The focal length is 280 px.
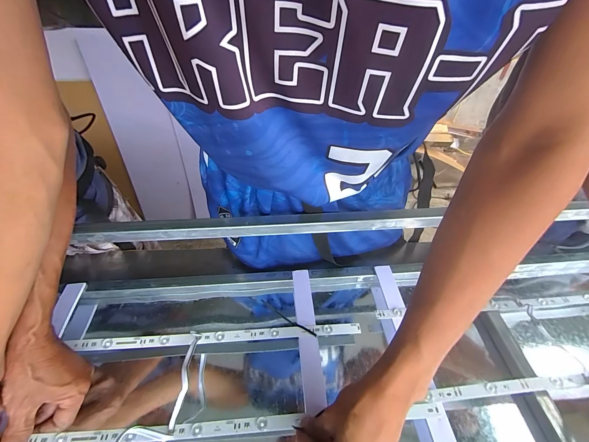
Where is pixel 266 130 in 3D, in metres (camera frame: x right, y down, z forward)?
(-0.021, -0.068, 0.209)

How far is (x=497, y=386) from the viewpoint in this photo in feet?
1.107

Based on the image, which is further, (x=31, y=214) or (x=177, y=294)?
(x=177, y=294)

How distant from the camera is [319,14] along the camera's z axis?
14.9 cm

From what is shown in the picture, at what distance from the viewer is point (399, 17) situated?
14.1 cm

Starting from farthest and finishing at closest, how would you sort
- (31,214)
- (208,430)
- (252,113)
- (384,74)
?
(208,430) → (31,214) → (252,113) → (384,74)

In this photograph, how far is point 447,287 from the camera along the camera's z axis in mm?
236

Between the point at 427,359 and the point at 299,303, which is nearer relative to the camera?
the point at 427,359

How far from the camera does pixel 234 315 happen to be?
598 mm

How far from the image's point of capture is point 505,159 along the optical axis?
220mm

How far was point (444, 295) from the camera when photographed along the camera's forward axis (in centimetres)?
23.7

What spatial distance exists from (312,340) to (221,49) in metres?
0.359

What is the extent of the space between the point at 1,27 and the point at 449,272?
350 mm

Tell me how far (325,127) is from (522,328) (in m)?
0.464

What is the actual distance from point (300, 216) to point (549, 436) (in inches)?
15.73

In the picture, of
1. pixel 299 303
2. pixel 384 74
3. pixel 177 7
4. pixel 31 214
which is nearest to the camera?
pixel 177 7

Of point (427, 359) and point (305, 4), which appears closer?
point (305, 4)

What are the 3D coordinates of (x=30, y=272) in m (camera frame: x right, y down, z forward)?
(-0.238, 0.047, 0.248)

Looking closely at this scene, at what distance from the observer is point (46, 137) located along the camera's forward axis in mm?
204

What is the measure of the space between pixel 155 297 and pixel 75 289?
118 millimetres

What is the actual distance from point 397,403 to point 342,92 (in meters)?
0.267

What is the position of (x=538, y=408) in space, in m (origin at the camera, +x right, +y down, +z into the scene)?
(0.304, 0.233, 0.344)

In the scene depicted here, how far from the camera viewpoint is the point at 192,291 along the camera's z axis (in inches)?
18.40
